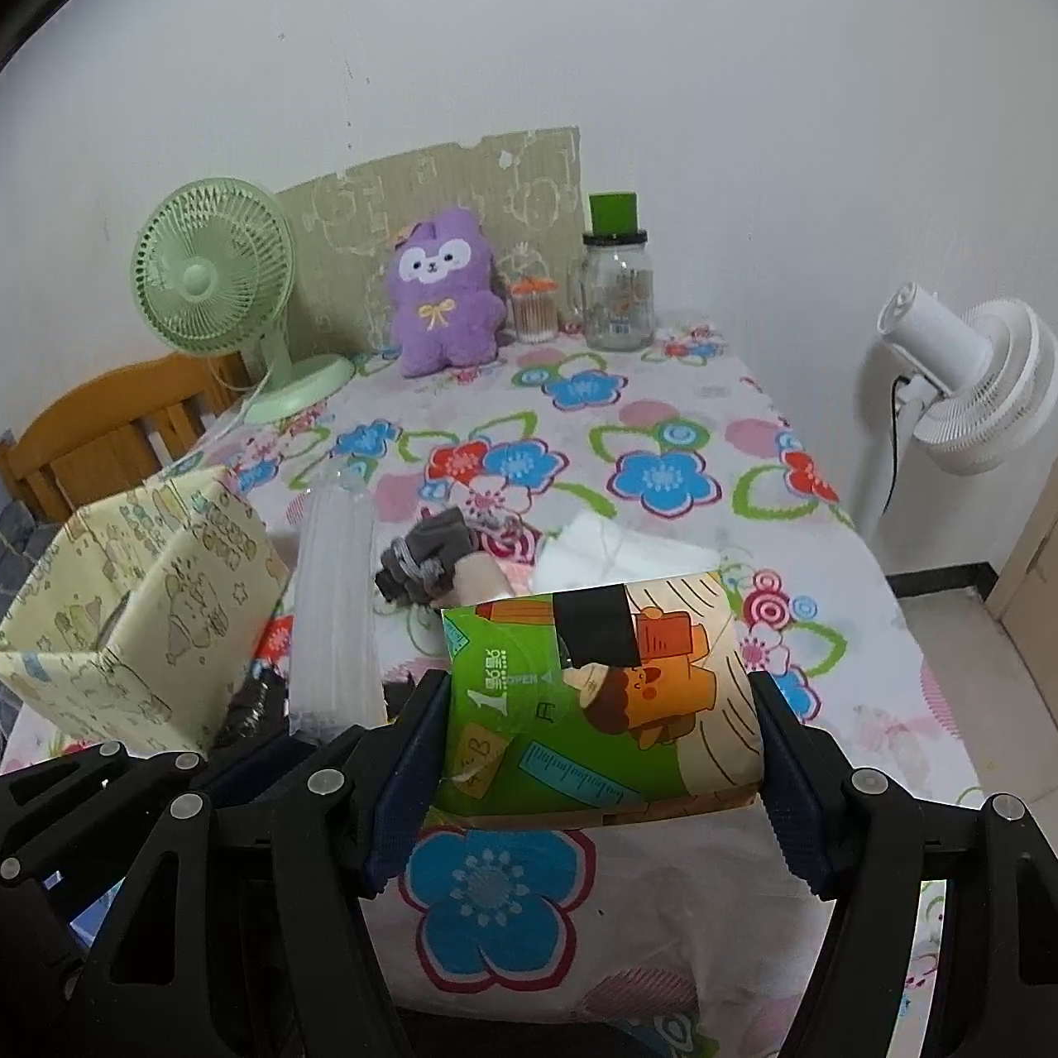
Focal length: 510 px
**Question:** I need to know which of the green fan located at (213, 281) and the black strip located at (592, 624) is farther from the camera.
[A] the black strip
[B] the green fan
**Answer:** B

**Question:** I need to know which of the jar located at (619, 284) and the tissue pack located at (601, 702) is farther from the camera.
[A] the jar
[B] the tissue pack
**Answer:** A

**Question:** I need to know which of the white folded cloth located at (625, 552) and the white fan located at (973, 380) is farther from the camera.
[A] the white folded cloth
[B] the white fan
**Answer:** B

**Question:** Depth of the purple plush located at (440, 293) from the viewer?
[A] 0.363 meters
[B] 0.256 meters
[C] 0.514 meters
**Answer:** C

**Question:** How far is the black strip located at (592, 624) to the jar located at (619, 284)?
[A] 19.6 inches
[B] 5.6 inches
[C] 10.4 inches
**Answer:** A

